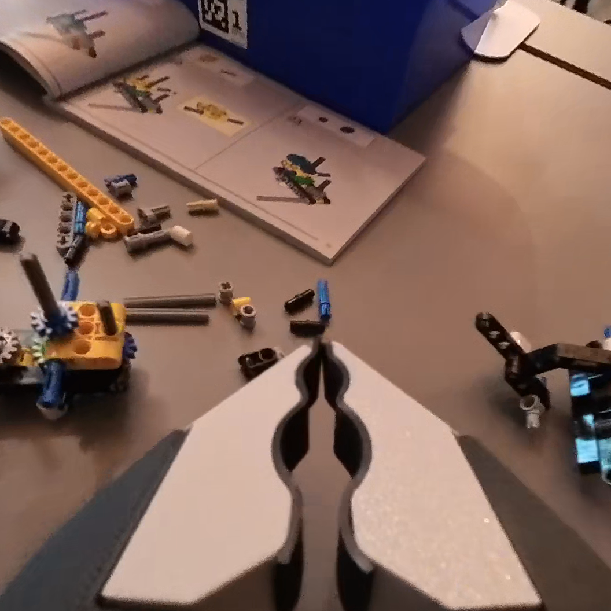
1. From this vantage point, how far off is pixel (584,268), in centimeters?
28.1 centimeters
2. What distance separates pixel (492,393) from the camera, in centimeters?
20.8 centimeters
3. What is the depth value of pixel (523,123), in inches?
15.4 inches
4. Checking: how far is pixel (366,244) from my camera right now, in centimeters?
26.6 centimeters
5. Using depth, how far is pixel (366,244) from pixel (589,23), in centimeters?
50.4 centimeters
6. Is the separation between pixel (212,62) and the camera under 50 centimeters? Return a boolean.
true
